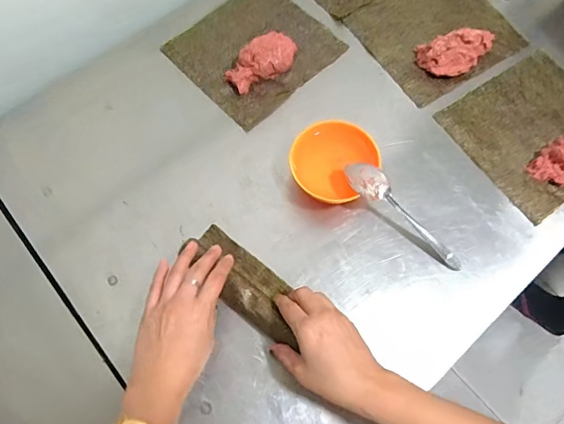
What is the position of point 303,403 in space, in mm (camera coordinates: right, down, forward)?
(22, 199, 453)

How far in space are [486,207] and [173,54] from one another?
47.0 centimetres

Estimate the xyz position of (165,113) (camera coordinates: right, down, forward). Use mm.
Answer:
(-157, -133, 589)

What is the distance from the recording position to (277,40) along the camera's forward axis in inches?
23.20

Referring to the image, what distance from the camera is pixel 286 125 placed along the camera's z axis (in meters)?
0.57

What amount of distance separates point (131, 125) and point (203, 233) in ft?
0.61

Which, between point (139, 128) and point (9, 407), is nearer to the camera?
point (9, 407)

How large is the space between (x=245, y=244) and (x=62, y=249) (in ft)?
0.70

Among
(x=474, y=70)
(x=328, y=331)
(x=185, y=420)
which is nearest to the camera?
(x=328, y=331)

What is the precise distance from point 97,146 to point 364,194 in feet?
1.14

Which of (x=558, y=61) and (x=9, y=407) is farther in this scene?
(x=558, y=61)

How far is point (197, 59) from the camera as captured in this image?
615 millimetres

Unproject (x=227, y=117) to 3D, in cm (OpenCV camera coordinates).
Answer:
(-7.2, -12.6, 58.3)

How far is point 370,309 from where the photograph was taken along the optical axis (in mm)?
491

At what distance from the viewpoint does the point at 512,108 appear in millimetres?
588

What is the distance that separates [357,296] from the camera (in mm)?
498

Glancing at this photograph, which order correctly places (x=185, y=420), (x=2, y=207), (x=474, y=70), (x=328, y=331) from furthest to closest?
(x=474, y=70) > (x=2, y=207) > (x=185, y=420) > (x=328, y=331)

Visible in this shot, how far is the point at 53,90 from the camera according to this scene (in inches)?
24.39

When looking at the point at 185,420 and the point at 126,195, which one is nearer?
the point at 185,420

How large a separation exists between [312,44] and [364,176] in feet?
0.80

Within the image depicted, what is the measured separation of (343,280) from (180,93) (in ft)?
1.10

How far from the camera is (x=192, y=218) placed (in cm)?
53.2

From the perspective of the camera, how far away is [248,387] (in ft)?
1.50
